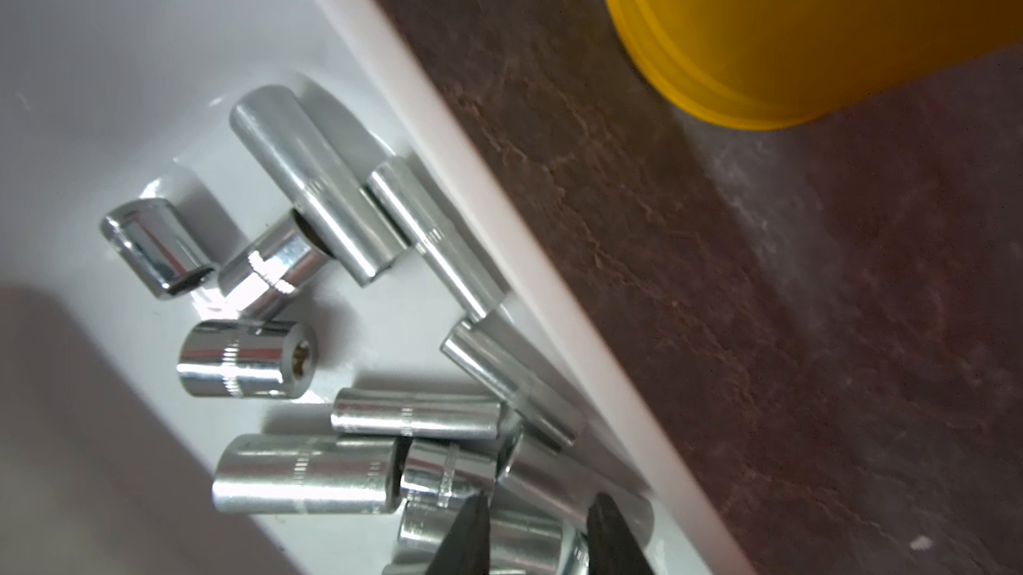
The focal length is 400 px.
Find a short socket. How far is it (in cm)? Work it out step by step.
Location: (277, 474)
Endpoints: (215, 473), (396, 476)
Size in pixels = √((396 - 215)² + (476 - 473)²) = 181 px
Real size ≈ 5.1 cm
Distance = focal length × real size / size in pixels = 400 × 5.1 / 181 = 11.3 cm
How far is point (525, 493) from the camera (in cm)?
11.3
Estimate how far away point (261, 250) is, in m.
0.10
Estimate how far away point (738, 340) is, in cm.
12.5
